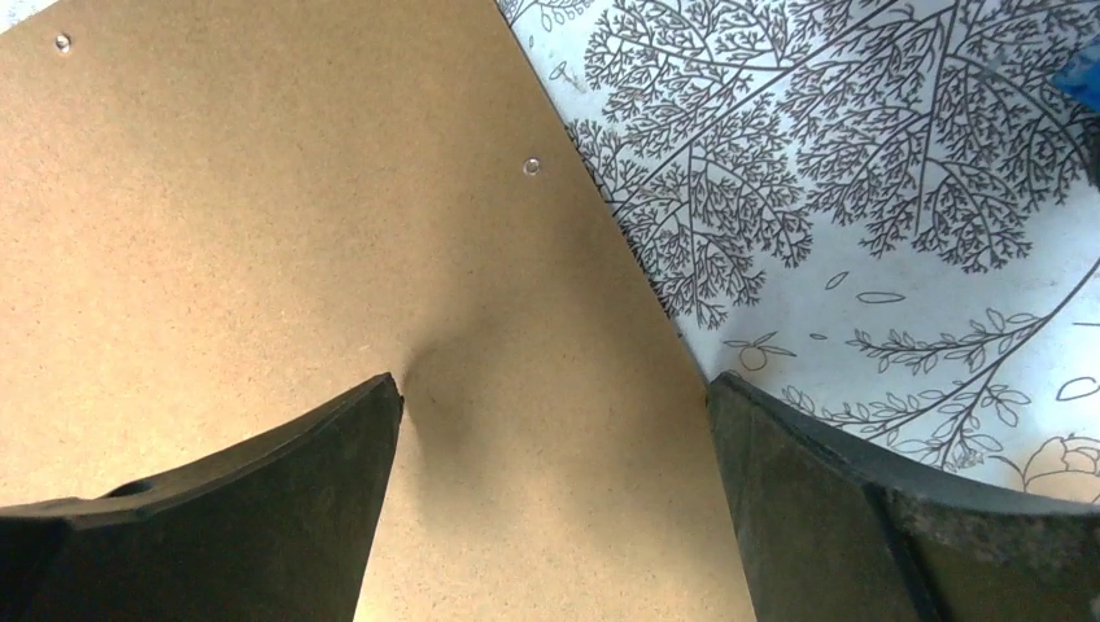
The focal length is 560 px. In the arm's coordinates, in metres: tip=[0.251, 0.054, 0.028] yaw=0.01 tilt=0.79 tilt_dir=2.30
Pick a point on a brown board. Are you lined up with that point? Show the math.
Brown board: at (284, 232)
Spot straight below the gripper: (589, 363)
Offset right in the picture ≈ -0.094 m
Offset up in the picture ≈ 0.035 m
Picture right, in the arm's axes = (cos(yaw), sin(yaw)) = (cos(0.01), sin(0.01)) = (1.000, 0.010)
Picture up, in the arm's axes = (-sin(yaw), cos(yaw)) = (-0.010, 1.000)
Move = offset right × picture right + offset up × picture up = -0.094 × (1.000, 0.010) + 0.035 × (-0.010, 1.000) = (-0.094, 0.034) m
New position = tip + move = (0.251, 0.054) + (-0.094, 0.034) = (0.157, 0.088) m
Length of the move = √((-0.094)² + 0.034²) = 0.100 m
Lined up (within 0.02 m)? 0.100 ≥ 0.02, so no
